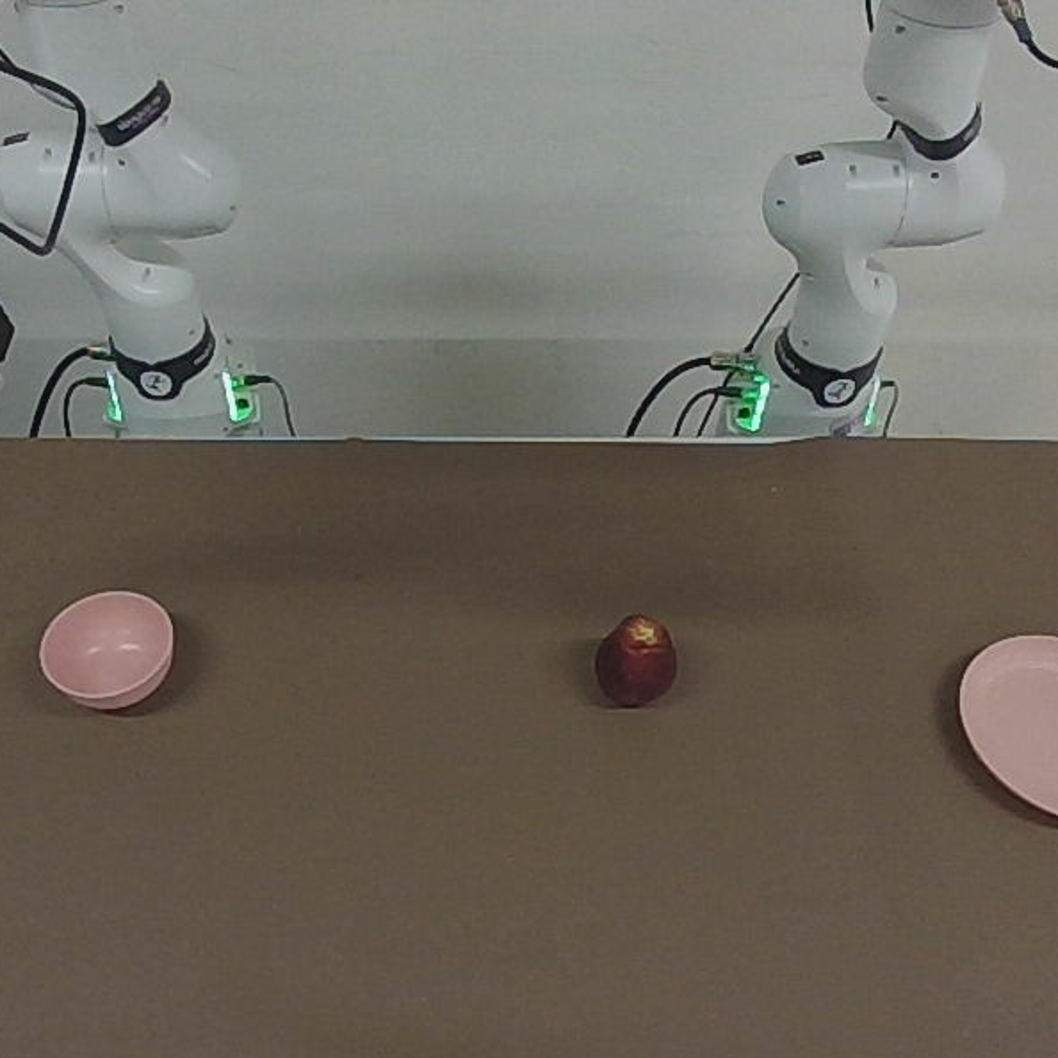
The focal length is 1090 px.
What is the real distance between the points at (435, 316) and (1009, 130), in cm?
91.9
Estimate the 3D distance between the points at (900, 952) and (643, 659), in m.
0.321
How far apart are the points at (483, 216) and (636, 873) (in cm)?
118.1
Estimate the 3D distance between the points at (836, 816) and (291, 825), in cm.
48.2
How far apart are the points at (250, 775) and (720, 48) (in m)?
1.212
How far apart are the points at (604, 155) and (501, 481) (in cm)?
72.1
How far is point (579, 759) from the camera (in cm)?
100.0
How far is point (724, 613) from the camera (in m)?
1.105
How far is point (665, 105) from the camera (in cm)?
158.6
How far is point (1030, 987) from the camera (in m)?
0.879
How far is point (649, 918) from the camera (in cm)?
91.5
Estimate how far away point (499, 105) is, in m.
1.580
